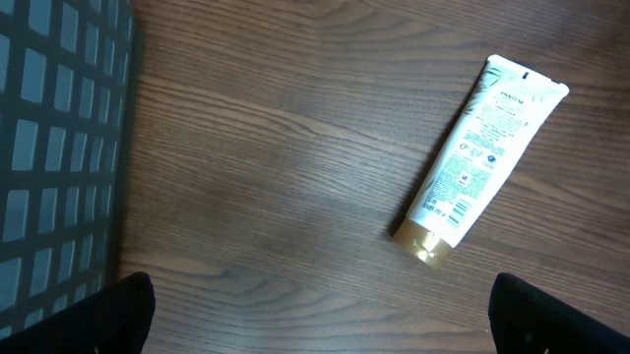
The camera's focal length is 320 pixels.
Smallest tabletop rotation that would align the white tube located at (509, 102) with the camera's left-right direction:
54°
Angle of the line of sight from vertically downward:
2°
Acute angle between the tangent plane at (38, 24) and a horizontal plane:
85°
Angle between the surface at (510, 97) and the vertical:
62°
